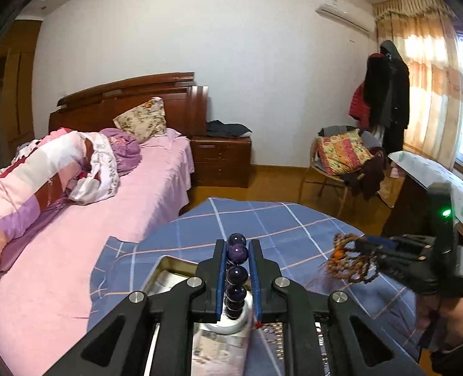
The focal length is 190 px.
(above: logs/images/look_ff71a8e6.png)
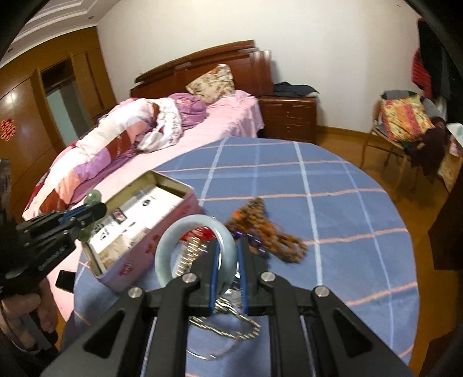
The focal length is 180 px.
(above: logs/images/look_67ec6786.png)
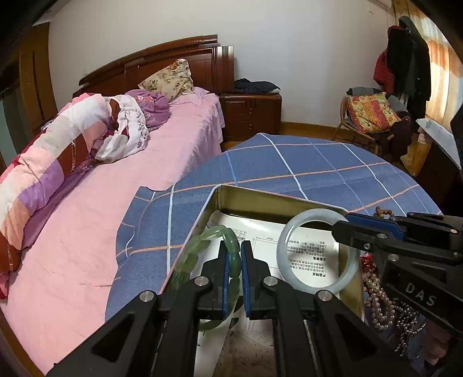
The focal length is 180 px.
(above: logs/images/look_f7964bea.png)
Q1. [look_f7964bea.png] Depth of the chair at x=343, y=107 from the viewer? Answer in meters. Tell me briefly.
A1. Close to 1.07 m.

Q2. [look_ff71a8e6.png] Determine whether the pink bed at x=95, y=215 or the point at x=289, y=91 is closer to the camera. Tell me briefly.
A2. That's the pink bed at x=95, y=215.

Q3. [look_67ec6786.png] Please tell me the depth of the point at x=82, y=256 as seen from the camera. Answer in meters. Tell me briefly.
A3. About 0.25 m from the camera.

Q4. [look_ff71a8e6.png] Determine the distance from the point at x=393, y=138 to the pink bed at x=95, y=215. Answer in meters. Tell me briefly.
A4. That's roughly 2.30 m.

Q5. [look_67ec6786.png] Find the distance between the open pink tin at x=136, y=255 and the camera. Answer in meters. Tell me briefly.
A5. Roughly 0.20 m.

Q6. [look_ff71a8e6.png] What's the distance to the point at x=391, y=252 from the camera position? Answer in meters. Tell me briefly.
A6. 0.15 m, roughly.

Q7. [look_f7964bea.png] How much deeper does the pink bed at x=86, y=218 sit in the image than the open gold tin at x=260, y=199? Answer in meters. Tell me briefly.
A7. The pink bed at x=86, y=218 sits 0.21 m further back.

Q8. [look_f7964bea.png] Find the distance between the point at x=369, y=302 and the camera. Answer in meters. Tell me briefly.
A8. Somewhere near 0.12 m.

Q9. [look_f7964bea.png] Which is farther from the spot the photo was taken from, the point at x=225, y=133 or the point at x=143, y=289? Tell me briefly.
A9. The point at x=225, y=133 is further away.

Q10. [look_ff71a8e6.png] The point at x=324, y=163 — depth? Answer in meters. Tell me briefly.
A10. Its depth is about 1.33 m.

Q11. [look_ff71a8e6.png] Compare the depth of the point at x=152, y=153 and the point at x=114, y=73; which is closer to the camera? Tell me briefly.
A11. The point at x=152, y=153 is closer.

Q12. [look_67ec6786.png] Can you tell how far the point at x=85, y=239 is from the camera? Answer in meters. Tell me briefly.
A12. Maybe 0.15 m.

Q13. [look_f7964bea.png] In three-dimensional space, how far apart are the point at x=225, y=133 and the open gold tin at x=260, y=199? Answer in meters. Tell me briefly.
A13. Close to 1.49 m.

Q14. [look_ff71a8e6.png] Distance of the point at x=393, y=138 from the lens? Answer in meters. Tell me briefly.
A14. I'd say 1.30 m.

